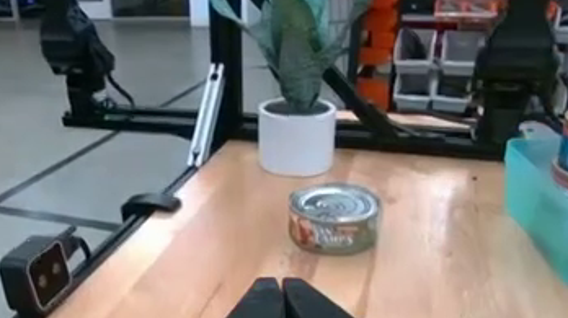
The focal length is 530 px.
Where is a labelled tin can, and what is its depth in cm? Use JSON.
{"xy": [333, 209], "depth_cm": 47.8}
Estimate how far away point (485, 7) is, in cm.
218.7
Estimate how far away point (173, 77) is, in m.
4.214
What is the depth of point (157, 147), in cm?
314.9
